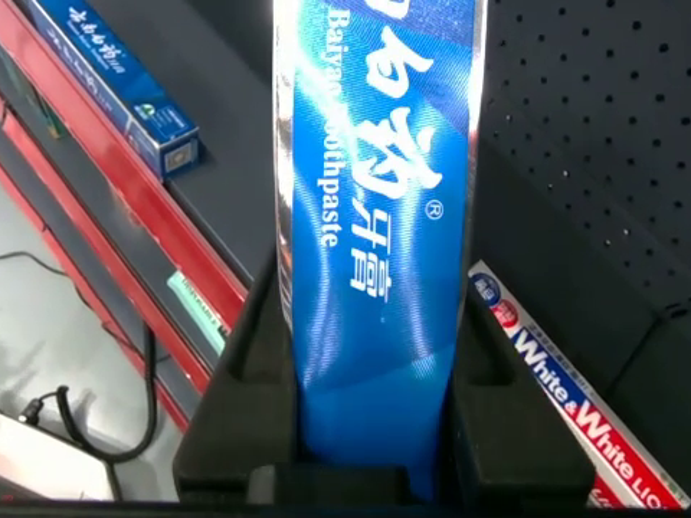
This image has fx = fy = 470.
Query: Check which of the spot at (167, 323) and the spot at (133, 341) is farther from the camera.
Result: The spot at (133, 341).
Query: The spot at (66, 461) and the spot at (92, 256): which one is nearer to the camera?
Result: The spot at (66, 461).
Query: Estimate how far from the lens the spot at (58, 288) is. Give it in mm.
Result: Approximately 1140 mm.
